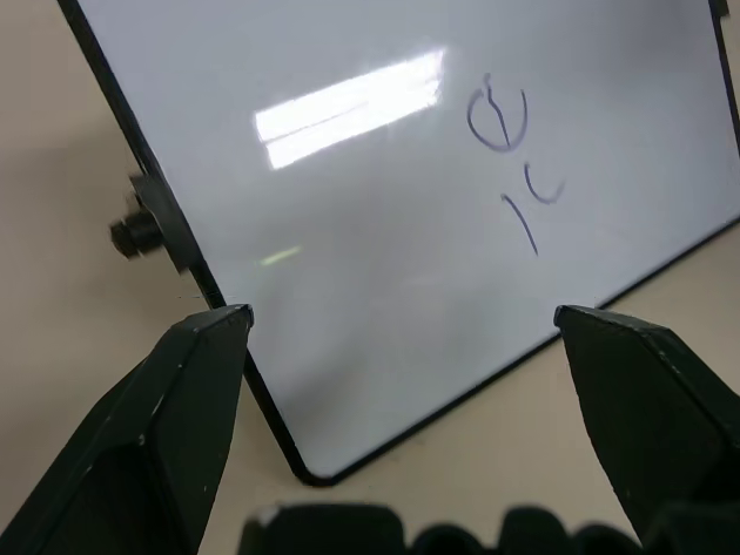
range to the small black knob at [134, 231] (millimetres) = 137
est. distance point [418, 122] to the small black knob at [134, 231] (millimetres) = 108
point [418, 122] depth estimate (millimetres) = 177
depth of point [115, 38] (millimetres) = 136
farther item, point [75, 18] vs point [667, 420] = point [75, 18]
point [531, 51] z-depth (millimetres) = 195
